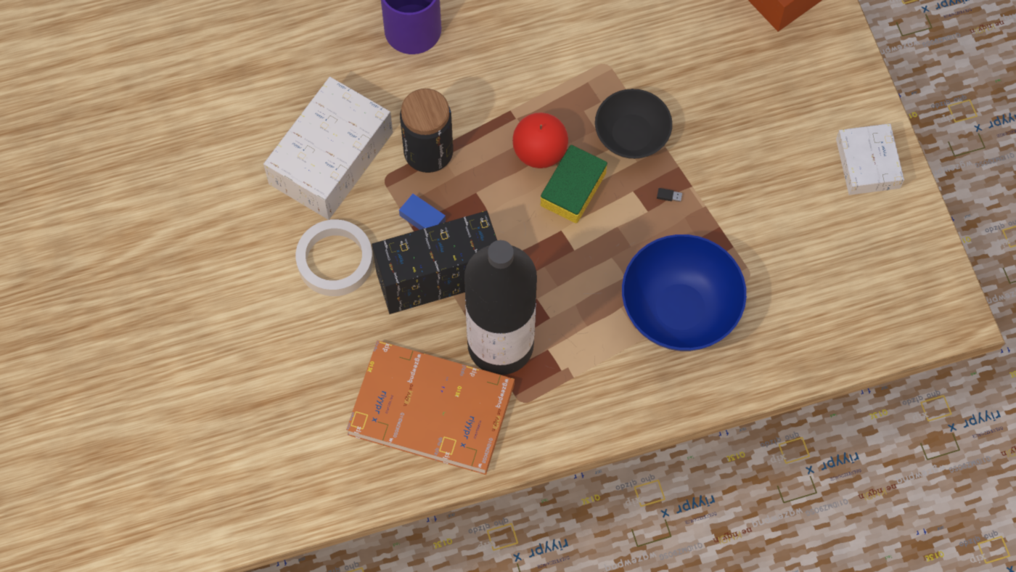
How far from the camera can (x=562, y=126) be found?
257.3 centimetres

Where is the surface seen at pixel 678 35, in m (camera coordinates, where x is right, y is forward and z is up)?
(0.241, 2.689, 0.355)

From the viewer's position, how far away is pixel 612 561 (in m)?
3.272

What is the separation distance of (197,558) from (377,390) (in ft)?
1.023

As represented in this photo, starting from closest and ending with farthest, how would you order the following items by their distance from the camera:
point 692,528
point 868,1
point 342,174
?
point 342,174 < point 692,528 < point 868,1

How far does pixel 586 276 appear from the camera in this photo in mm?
2550

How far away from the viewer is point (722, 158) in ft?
8.585

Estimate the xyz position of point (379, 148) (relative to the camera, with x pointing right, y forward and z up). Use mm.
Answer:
(-176, 2613, 189)

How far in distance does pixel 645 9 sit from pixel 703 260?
405 millimetres

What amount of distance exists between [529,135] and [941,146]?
4.224 feet

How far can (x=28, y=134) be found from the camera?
2.627 metres

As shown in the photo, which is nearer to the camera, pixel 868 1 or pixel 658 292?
pixel 658 292

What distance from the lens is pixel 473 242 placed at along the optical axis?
96.82 inches

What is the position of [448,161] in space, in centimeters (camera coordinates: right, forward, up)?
(-8.2, 259.9, 17.0)

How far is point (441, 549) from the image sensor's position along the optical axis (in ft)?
10.760

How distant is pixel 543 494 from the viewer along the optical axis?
130.57 inches

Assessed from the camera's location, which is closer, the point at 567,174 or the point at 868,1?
the point at 567,174

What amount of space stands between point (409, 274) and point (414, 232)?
2.29 inches

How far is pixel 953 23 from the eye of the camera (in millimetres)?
3671

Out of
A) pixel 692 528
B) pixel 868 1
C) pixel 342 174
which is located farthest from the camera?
pixel 868 1

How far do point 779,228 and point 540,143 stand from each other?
0.345 meters

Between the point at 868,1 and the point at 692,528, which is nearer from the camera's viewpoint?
the point at 692,528

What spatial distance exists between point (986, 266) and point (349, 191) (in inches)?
55.55
